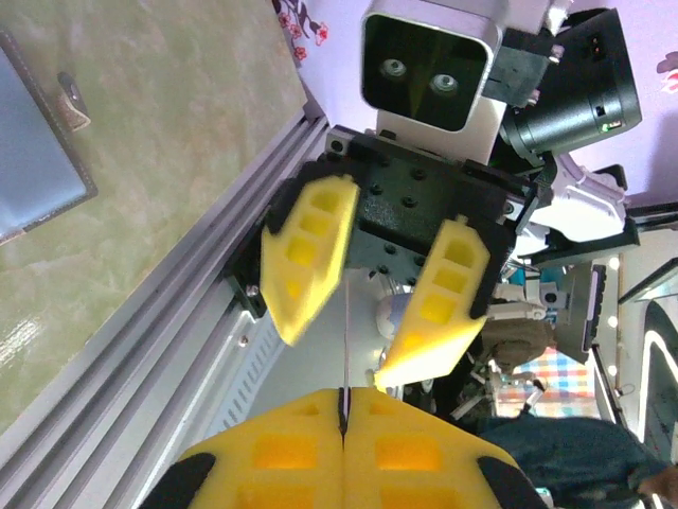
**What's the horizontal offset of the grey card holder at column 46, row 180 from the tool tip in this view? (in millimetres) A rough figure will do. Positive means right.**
-176

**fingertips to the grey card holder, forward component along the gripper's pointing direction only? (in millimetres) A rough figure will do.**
159

